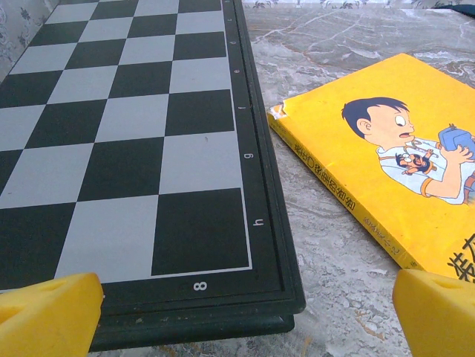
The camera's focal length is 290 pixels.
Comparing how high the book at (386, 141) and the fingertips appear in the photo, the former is higher.
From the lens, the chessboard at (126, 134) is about 16.2 cm away.
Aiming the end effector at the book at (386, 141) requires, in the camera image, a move up.
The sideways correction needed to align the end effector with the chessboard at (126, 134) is 6.4 cm left.
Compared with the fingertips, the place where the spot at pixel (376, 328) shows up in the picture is lower.
